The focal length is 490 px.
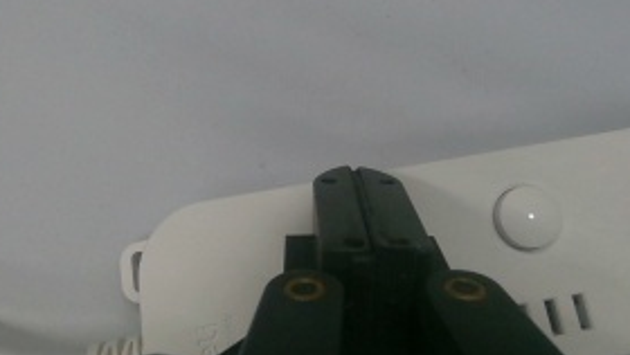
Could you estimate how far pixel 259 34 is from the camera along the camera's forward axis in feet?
0.520

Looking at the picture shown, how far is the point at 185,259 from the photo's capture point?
0.371ft

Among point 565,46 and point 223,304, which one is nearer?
point 223,304

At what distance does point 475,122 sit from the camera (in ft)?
0.504

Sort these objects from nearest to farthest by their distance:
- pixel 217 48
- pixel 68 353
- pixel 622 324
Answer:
pixel 622 324 → pixel 68 353 → pixel 217 48

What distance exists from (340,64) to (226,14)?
0.136 ft

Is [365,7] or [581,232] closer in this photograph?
[581,232]

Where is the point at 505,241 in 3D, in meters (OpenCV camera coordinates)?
(0.044, 0.015, 0.114)

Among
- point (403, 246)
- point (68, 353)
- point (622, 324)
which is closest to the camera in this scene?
point (403, 246)

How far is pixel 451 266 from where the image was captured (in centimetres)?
11.2

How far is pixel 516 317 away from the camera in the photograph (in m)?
0.064

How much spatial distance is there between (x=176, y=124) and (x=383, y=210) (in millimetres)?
88

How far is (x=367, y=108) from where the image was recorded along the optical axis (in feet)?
0.504

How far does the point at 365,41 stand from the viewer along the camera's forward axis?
159mm

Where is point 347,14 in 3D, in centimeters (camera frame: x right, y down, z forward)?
(1.1, -5.4, 16.1)

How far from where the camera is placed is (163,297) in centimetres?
11.1

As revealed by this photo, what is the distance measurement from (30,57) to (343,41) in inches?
3.98

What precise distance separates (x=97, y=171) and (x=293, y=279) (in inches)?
3.83

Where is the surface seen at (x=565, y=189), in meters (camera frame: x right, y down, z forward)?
(0.059, 0.003, 0.117)

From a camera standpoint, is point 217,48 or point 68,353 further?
point 217,48

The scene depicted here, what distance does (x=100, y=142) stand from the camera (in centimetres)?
14.8

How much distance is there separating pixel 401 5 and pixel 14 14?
5.05 inches

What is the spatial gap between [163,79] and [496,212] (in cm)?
10.6
